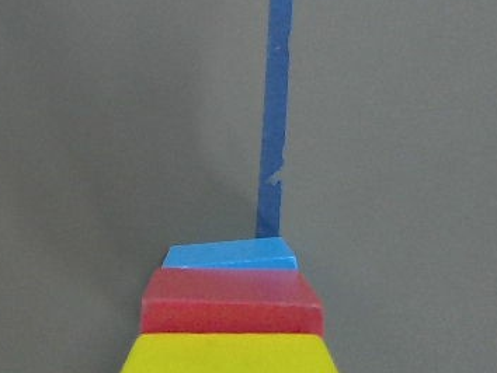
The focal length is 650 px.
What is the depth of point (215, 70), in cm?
28.4
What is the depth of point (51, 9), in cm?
28.8
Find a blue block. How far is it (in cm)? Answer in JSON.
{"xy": [254, 253], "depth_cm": 25.1}
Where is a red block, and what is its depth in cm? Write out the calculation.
Location: (186, 300)
Opposite edges: (142, 300), (320, 302)
Apparent size = sqrt((320 - 142)**2 + (302 - 300)**2) = 178 px
Real size ~ 5.2 cm
Depth = focal length * real size / apparent size = 650 * 5.2 / 178 = 19.0 cm
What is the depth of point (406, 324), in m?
0.276
